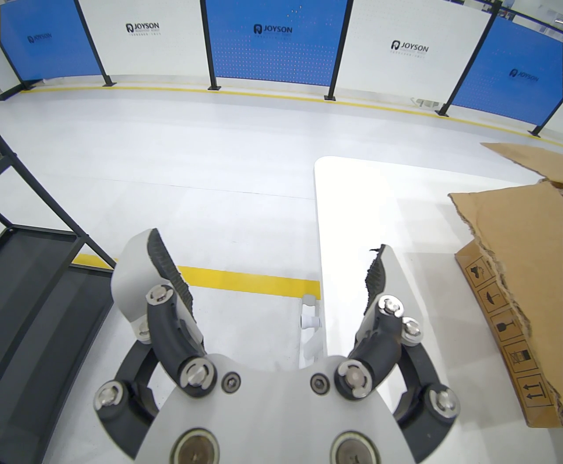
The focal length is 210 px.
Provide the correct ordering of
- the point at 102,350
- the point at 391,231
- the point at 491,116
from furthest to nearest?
the point at 491,116
the point at 102,350
the point at 391,231

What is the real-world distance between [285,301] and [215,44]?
2.685 m

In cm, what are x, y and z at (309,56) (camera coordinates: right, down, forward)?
(38.2, -190.3, 214.3)

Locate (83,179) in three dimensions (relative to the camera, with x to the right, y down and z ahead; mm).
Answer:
(-1301, -392, 1377)

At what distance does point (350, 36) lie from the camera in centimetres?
197.3

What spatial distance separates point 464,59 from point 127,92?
3.680m

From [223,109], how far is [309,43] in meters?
1.123

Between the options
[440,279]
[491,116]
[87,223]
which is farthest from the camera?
[491,116]

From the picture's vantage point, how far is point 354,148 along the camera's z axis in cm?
179.4

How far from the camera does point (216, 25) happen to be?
1.994 metres

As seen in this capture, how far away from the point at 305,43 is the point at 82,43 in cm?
248.8

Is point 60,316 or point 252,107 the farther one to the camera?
point 252,107

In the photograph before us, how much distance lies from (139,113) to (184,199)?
1372 millimetres

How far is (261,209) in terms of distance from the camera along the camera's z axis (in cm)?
130.5

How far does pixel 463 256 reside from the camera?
0.302 m

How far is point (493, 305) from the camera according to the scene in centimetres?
25.2

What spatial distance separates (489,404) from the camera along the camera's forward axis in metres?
0.204

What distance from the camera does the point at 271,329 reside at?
2.948 ft

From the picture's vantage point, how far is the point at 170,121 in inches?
74.56

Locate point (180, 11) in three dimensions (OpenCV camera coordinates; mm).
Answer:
(-926, -2250, 1916)

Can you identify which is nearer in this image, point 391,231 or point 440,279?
point 440,279

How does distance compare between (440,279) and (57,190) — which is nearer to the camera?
(440,279)

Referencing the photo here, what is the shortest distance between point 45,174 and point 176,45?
1.879 m
